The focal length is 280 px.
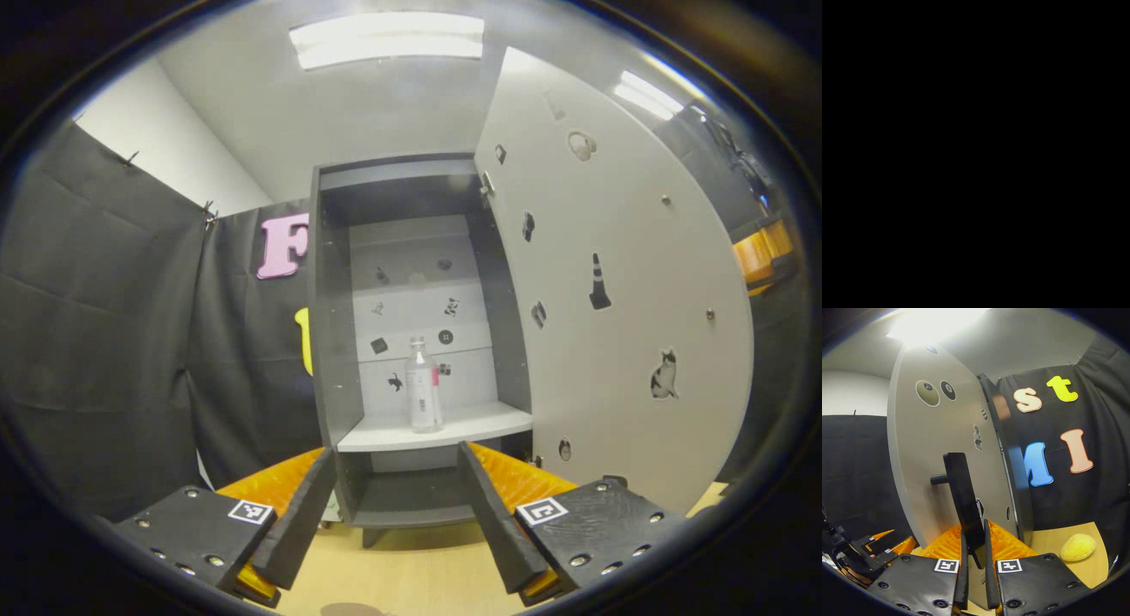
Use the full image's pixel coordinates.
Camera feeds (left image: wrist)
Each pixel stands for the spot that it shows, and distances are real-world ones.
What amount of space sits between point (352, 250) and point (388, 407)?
52.4 centimetres

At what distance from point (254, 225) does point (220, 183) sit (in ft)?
3.649

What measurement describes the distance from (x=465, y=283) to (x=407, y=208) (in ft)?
0.960

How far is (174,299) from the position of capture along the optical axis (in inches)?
31.91

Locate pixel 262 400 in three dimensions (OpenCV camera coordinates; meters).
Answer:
(-0.522, 0.376, 0.819)

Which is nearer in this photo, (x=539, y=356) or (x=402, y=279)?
(x=539, y=356)

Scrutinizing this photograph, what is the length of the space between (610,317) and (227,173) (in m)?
2.584

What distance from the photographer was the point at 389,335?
723 millimetres

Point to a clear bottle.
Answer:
[423,385]

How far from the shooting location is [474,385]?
2.213 feet

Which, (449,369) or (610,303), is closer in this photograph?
(610,303)

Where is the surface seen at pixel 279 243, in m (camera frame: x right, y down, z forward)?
(-0.564, -0.314, 1.046)

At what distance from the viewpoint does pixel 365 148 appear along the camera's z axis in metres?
2.033

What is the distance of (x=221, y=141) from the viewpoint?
1.475 meters

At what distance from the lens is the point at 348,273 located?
745 millimetres

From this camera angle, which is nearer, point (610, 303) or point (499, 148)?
point (610, 303)

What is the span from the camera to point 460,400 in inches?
26.26

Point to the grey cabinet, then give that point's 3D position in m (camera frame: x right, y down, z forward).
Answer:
[328,342], at (-0.152, 0.073, 0.486)

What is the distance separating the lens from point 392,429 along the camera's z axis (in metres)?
0.506
